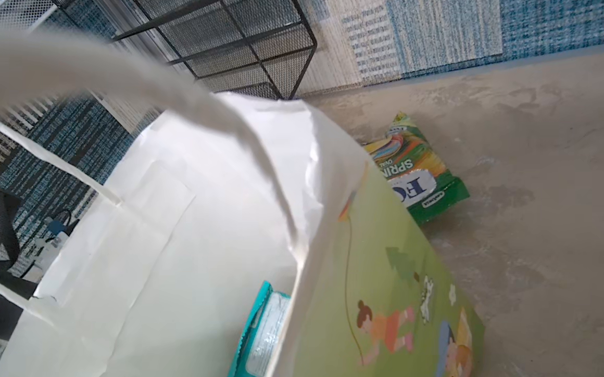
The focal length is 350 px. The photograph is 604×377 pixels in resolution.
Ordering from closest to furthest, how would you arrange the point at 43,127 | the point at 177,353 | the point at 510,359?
1. the point at 177,353
2. the point at 510,359
3. the point at 43,127

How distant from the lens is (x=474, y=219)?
380mm

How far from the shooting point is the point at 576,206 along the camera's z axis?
0.35 meters

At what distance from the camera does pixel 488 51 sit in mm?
533

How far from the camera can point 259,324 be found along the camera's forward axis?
24.9cm

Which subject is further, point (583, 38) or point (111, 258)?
point (583, 38)

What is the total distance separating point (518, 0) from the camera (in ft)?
1.57

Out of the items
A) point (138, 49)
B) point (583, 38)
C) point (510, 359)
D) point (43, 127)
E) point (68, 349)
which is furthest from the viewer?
point (138, 49)

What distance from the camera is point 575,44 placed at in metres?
0.49

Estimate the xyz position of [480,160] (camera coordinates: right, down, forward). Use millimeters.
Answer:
(192, -25, 423)

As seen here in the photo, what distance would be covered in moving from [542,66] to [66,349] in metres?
0.55

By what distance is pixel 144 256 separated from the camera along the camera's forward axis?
0.22 metres

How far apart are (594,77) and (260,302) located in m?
0.42

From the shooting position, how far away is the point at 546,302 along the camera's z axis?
0.31 meters

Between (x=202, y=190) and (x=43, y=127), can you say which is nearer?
(x=202, y=190)

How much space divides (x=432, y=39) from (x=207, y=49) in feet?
1.32

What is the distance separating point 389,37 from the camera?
571 millimetres

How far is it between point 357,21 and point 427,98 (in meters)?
0.16

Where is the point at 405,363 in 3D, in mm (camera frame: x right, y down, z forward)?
(51, 82, 175)

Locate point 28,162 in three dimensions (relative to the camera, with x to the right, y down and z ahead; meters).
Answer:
(-0.510, -0.047, 0.597)

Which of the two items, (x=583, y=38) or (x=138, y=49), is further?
(x=138, y=49)

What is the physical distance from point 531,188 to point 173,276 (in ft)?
1.13

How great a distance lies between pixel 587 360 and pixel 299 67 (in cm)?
52.0
